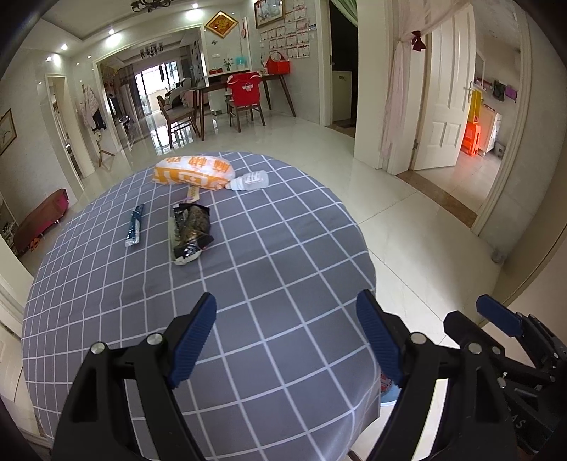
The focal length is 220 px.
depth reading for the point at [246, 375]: 124 mm.
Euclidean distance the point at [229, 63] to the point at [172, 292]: 4625 mm.
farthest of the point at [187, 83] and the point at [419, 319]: The point at [187, 83].
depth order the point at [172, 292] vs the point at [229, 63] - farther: The point at [229, 63].
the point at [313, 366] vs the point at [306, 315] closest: The point at [313, 366].
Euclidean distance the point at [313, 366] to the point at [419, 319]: 936 mm.
